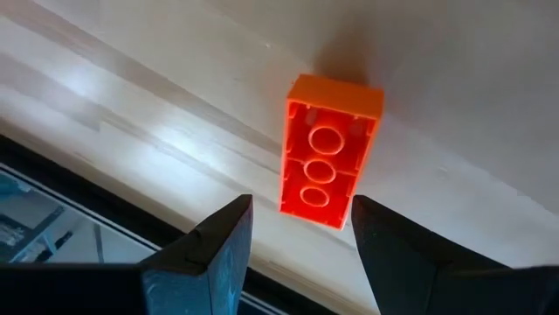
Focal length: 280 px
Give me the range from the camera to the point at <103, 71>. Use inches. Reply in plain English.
The range from the camera to the point at <103, 71> is 5.5in.
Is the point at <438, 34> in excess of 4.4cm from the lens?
Yes
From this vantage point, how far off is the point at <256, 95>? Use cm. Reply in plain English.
Measured from the camera, the point at <256, 95> is 12.3cm away.
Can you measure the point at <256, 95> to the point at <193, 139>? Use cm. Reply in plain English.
The estimated distance from the point at <193, 139> to the point at <256, 95> is 5.1cm.
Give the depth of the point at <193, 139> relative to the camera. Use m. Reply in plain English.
In this image, the depth of the point at <193, 139> is roughly 0.154m.
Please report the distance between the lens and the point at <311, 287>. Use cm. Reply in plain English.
The distance from the camera to the point at <311, 287> is 22.8cm.
